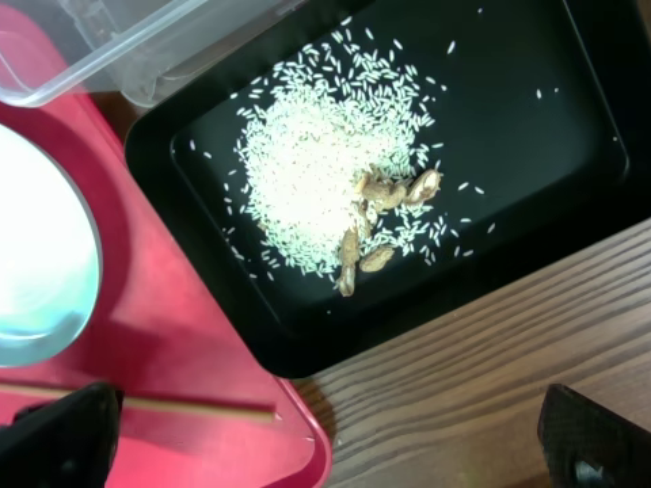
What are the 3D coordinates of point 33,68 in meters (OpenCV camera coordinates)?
(-0.128, -0.077, 0.191)

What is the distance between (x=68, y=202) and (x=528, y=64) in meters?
0.308

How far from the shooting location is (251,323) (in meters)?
0.299

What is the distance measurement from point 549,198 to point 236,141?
201 millimetres

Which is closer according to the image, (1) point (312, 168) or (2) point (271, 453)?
(1) point (312, 168)

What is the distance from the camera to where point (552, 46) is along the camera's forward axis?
248 mm

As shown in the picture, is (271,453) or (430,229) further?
(271,453)

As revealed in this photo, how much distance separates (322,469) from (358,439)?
37 mm

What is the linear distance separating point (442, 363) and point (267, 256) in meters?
0.147

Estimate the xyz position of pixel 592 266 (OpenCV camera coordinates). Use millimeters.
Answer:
(174, 15, 285)

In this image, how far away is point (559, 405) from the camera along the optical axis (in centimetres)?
8.7

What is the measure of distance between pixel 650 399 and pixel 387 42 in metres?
0.305

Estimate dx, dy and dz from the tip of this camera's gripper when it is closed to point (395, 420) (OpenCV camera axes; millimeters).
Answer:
(53, 100, 240)

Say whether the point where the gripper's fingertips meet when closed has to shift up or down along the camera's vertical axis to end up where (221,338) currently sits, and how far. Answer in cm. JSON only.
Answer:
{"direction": "down", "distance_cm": 3.5}

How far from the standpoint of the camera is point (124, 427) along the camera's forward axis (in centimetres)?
36.2

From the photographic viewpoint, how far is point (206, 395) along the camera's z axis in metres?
0.344

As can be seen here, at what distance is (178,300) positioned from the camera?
32.1 centimetres

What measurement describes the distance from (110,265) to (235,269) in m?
0.094

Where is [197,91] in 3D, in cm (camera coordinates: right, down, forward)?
(-7.4, -8.8, 25.4)

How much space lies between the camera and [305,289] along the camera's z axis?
12.14 inches

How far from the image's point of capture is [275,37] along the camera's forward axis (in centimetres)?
24.0

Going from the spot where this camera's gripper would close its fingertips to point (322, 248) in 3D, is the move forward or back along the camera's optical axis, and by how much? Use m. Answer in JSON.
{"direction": "forward", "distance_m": 0.202}

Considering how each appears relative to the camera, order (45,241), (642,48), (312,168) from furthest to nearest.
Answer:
(45,241)
(312,168)
(642,48)

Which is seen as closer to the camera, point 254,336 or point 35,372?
point 254,336

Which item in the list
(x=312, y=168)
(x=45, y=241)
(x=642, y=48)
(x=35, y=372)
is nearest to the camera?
(x=642, y=48)

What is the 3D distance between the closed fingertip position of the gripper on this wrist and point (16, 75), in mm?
192

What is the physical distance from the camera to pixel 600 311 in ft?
0.962
